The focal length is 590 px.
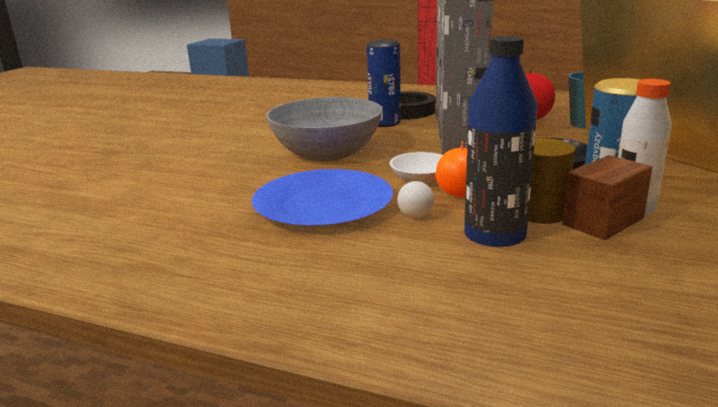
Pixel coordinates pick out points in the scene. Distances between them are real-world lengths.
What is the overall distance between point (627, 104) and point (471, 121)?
0.207 metres

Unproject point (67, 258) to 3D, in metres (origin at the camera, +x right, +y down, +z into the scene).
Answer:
(-0.295, 0.055, 0.594)

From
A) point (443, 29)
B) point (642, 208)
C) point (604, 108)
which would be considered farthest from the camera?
point (443, 29)

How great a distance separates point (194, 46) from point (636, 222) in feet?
8.207

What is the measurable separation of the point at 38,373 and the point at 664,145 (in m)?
1.940

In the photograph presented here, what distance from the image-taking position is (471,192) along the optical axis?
0.574 m

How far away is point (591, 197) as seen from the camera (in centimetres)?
57.8

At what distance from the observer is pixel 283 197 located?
697 mm

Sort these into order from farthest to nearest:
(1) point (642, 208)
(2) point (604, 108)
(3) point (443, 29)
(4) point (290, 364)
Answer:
1. (3) point (443, 29)
2. (2) point (604, 108)
3. (1) point (642, 208)
4. (4) point (290, 364)

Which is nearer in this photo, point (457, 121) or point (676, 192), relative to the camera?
point (676, 192)

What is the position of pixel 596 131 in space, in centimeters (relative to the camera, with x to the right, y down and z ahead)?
(27.1, -8.2, 67.0)

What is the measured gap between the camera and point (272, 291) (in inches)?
20.50

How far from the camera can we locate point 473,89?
0.783 m

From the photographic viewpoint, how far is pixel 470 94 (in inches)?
30.96

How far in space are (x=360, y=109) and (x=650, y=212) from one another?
1.420 ft

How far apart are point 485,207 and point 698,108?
0.344 metres

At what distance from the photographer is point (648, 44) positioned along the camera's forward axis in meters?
0.730

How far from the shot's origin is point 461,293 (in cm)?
50.5

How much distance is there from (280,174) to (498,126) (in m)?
0.347

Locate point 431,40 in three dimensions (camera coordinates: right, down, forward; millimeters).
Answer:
(344, -774, 2791)

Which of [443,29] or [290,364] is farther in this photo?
[443,29]

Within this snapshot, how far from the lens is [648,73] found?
2.455ft
